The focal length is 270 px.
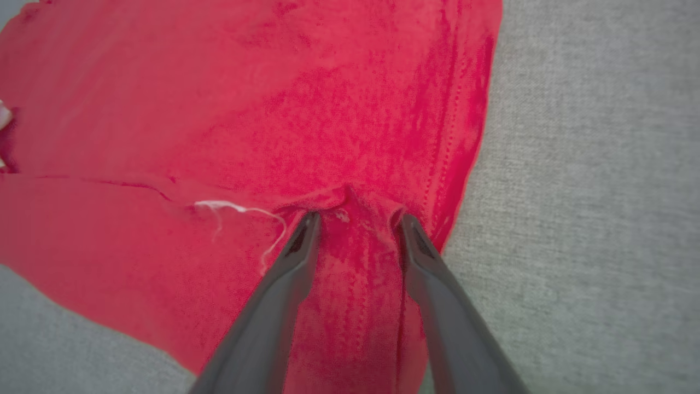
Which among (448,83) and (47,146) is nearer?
(448,83)

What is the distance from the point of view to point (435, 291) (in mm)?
72

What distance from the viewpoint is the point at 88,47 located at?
7.12 inches

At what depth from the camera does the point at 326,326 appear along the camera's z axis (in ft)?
0.337

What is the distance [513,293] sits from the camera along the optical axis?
3.42 inches

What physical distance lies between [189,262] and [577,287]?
15.2 centimetres

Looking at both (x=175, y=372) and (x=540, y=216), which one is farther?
(x=175, y=372)

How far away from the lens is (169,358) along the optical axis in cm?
11.9

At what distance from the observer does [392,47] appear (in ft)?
0.389

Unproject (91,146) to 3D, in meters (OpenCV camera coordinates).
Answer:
(-0.154, -0.030, 0.156)

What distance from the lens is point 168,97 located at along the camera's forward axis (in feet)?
0.487

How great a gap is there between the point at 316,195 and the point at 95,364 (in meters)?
0.144

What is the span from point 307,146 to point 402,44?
0.061 meters

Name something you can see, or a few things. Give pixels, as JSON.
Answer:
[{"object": "loose white thread", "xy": [235, 207]}]

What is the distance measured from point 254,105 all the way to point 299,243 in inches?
3.01

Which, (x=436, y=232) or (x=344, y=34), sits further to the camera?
(x=344, y=34)

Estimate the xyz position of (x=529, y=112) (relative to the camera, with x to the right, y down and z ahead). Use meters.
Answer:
(0.067, -0.031, 0.097)

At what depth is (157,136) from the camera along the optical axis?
0.144 metres
